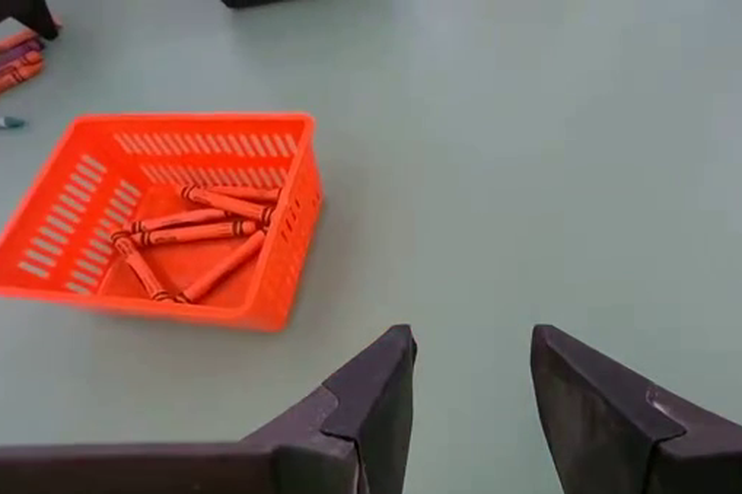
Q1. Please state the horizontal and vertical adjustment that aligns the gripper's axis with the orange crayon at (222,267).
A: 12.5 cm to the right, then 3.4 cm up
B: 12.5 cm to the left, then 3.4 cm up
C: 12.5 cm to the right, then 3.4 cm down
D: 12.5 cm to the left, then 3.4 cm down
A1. D: 12.5 cm to the left, then 3.4 cm down

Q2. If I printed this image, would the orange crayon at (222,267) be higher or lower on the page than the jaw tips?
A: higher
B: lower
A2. A: higher

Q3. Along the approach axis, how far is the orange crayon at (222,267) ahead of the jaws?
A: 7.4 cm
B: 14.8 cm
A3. B: 14.8 cm

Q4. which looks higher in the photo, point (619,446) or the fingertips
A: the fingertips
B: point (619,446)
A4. A: the fingertips

